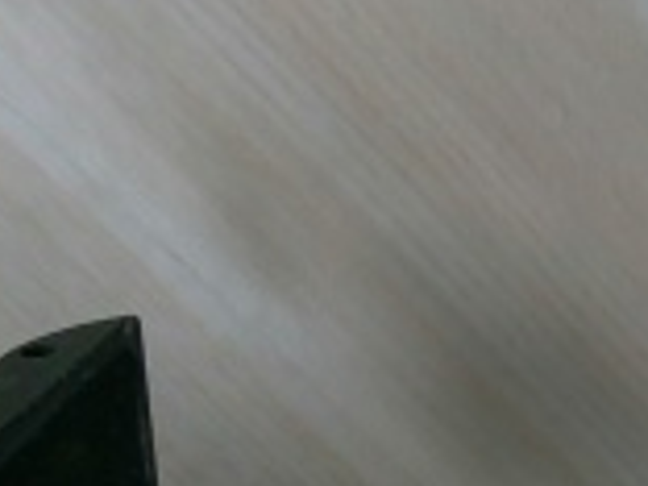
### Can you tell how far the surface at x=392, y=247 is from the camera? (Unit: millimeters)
146 millimeters

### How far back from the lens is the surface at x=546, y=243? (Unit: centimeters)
14.3 centimeters

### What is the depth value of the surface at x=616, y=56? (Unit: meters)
0.136 meters

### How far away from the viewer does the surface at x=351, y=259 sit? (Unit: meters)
0.147 meters

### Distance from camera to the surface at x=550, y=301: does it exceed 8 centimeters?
yes

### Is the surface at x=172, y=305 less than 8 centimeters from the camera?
no

